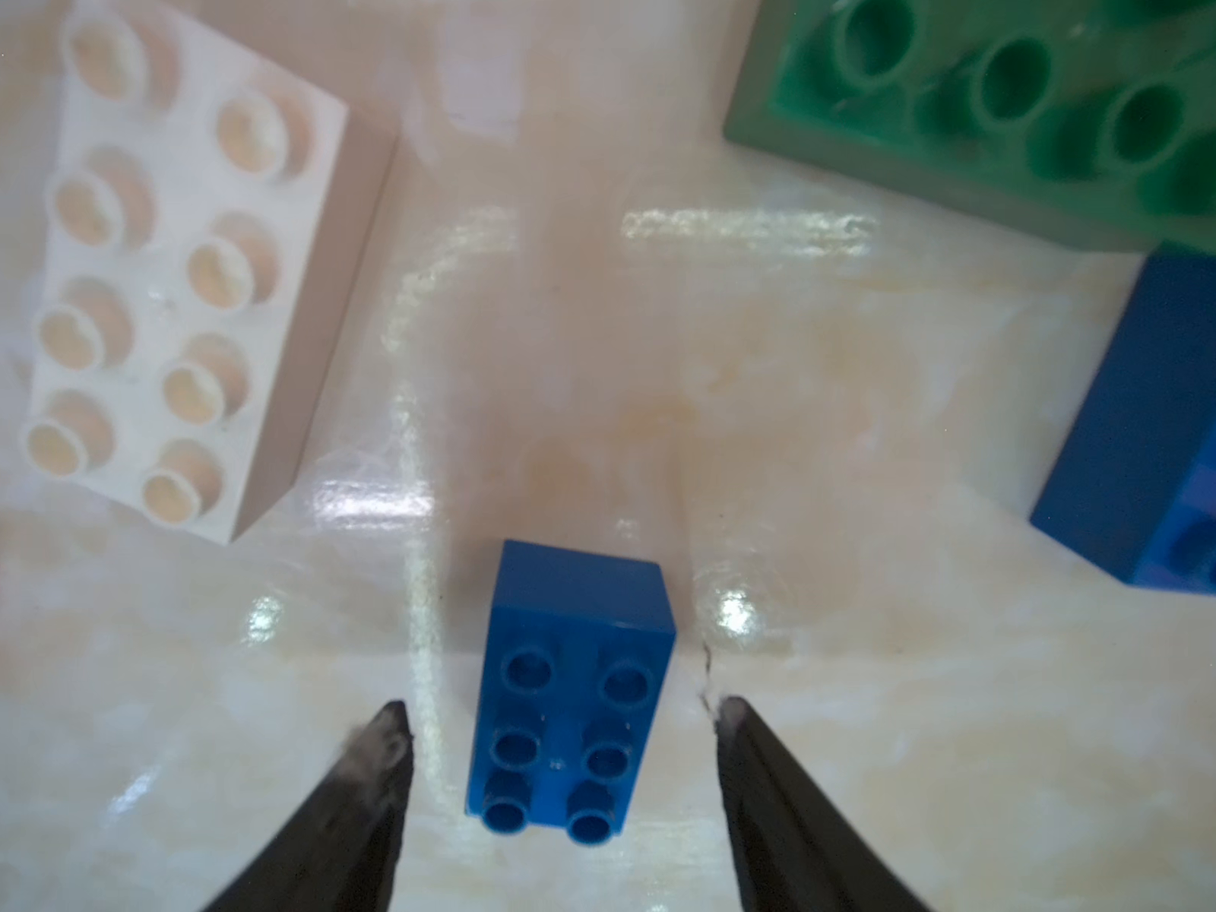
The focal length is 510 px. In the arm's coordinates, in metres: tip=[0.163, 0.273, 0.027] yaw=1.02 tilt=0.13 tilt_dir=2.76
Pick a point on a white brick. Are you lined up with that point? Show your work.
White brick: at (182, 268)
Spot straight below the gripper: (556, 740)
Offset right in the image ≈ -0.048 m
Offset up in the image ≈ 0.077 m
Image right, in the arm's axes = (cos(yaw), sin(yaw)) = (cos(1.02), sin(1.02)) = (0.523, 0.852)
Image up, in the arm's axes = (-sin(yaw), cos(yaw)) = (-0.852, 0.523)
Move = offset right × image right + offset up × image up = -0.048 × (0.523, 0.852) + 0.077 × (-0.852, 0.523) = (-0.091, -0.001) m
Goal = tip + move = (0.163, 0.273) + (-0.091, -0.001) = (0.072, 0.272) m
Length of the move = √((-0.091)² + (-0.001)²) = 0.091 m
Lined up (within 0.02 m)? 0.091 ≥ 0.02, so no
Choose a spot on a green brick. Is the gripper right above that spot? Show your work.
Green brick: at (1058, 111)
Spot straight below the gripper: (556, 740)
Offset right in the image ≈ 0.060 m
Offset up in the image ≈ 0.095 m
Image right, in the arm's axes = (cos(yaw), sin(yaw)) = (cos(1.02), sin(1.02)) = (0.523, 0.852)
Image up, in the arm's axes = (-sin(yaw), cos(yaw)) = (-0.852, 0.523)
Move = offset right × image right + offset up × image up = 0.060 × (0.523, 0.852) + 0.095 × (-0.852, 0.523) = (-0.050, 0.101) m
Goal = tip + move = (0.163, 0.273) + (-0.050, 0.101) = (0.113, 0.374) m
Length of the move = √((-0.050)² + 0.101²) = 0.113 m
Lined up (within 0.02 m)? 0.113 ≥ 0.02, so no
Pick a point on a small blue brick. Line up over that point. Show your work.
Small blue brick: at (571, 694)
Spot straight below the gripper: (556, 740)
Offset right in the image ≈ 0.002 m
Offset up in the image ≈ 0.015 m
Image right, in the arm's axes = (cos(yaw), sin(yaw)) = (cos(1.02), sin(1.02)) = (0.523, 0.852)
Image up, in the arm's axes = (-sin(yaw), cos(yaw)) = (-0.852, 0.523)
Move = offset right × image right + offset up × image up = 0.002 × (0.523, 0.852) + 0.015 × (-0.852, 0.523) = (-0.012, 0.010) m
Goal = tip + move = (0.163, 0.273) + (-0.012, 0.010) = (0.151, 0.283) m
Length of the move = √((-0.012)² + 0.010²) = 0.016 m
Lined up already (within 0.02 m)? 0.016 < 0.02, so yes
